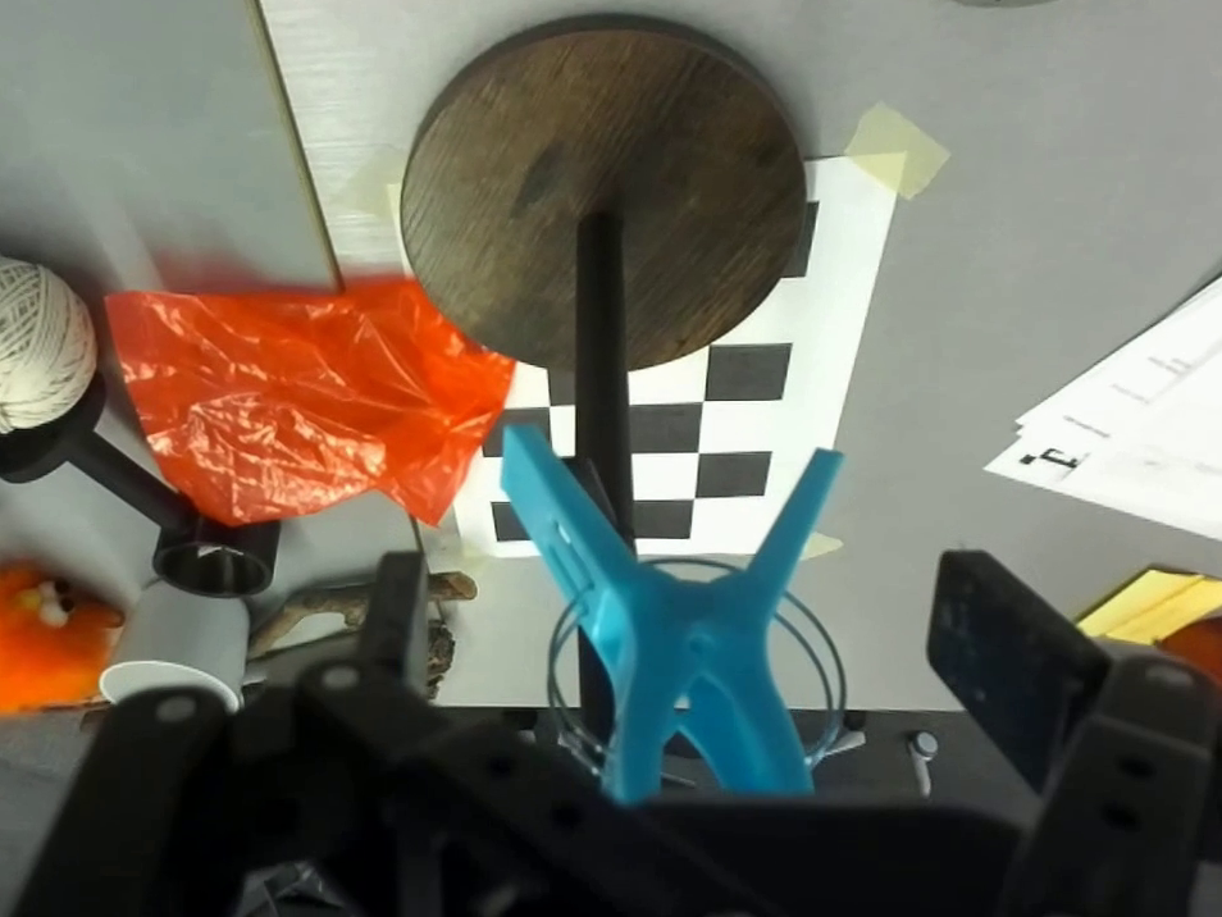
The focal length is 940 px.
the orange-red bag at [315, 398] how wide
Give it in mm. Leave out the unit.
186

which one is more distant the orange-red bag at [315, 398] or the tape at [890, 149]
orange-red bag

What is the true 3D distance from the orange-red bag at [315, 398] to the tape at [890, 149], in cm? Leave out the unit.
28.3

